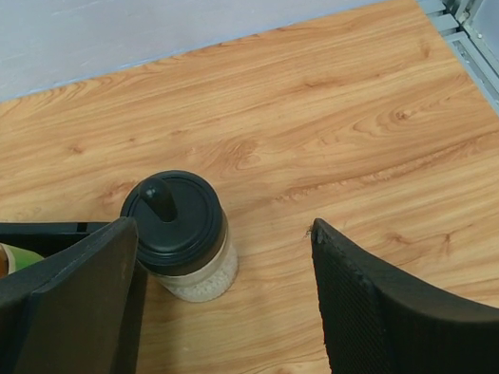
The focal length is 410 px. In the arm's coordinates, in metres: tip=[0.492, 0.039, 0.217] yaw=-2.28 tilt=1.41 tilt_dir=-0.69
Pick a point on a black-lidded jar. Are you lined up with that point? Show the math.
Black-lidded jar: at (187, 252)
Going straight down, the gripper lands at: (254, 328)
Offset right in the picture ≈ -0.032 m
Offset up in the picture ≈ 0.023 m
Picture right, in the arm's axes = (cos(yaw), sin(yaw)) = (cos(-2.28), sin(-2.28)) = (-0.651, -0.759)
Picture up, in the arm's axes = (-sin(yaw), cos(yaw)) = (0.759, -0.651)
Move = offset right × picture right + offset up × picture up = -0.032 × (-0.651, -0.759) + 0.023 × (0.759, -0.651) = (0.038, 0.009) m
Goal = tip + move = (0.492, 0.039) + (0.038, 0.009) = (0.530, 0.048) m
Length of the move = √(0.038² + 0.009²) = 0.039 m
Lined up (within 0.02 m)? 0.039 ≥ 0.02, so no
